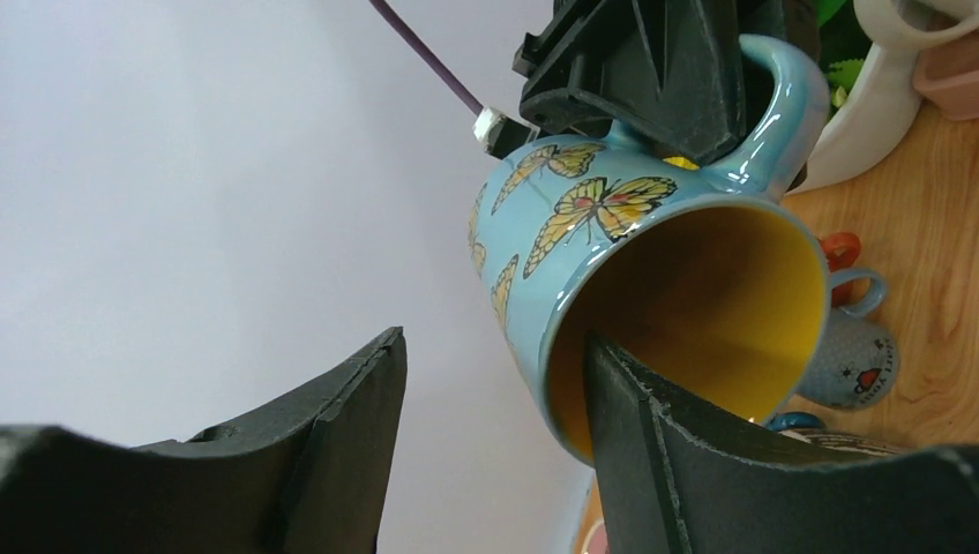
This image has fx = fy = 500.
Identify whether the blue mug at column 647, row 251 is left or right of the gripper in the image.
A. left B. right
-> B
gripper pushed 8 cm where it points... still short of the blue mug at column 647, row 251?
A. No B. Yes
-> A
